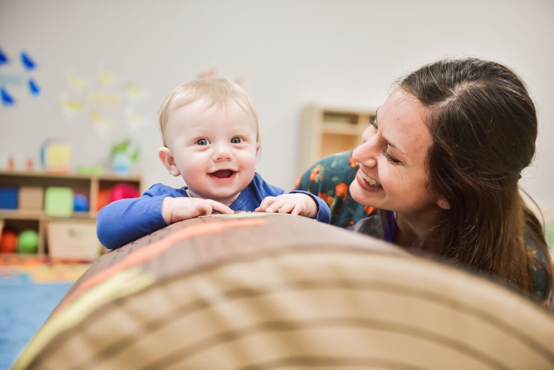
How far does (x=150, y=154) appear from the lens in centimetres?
411

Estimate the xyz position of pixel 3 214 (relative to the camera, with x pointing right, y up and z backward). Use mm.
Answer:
(-2129, -232, -3674)

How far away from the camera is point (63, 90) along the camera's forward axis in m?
3.93

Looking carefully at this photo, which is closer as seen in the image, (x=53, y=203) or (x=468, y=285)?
(x=468, y=285)

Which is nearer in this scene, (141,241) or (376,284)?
(376,284)

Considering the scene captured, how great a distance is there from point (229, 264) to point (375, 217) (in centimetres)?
103

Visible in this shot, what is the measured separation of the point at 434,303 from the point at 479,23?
5150 mm

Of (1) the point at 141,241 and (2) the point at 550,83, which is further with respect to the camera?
(2) the point at 550,83

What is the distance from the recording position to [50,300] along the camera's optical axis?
257 cm

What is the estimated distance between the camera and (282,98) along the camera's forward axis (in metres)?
4.41

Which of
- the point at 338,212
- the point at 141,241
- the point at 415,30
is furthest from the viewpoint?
the point at 415,30

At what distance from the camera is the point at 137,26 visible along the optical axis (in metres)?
4.04

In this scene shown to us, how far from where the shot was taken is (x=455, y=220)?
42.8 inches

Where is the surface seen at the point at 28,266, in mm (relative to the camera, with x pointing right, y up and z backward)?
(-1813, -592, -3441)

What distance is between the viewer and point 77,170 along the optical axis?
3.94m

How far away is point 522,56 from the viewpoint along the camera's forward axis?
4980mm

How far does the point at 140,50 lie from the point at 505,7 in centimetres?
371

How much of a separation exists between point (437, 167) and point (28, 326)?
1.97 m

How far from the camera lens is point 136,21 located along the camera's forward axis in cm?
403

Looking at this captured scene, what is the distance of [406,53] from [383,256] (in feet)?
15.4

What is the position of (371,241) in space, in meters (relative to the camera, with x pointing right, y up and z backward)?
(0.09, -0.05, -0.45)

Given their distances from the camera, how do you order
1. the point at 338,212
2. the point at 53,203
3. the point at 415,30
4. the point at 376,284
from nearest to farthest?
the point at 376,284, the point at 338,212, the point at 53,203, the point at 415,30

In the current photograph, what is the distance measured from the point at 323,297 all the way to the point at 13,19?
14.1 feet
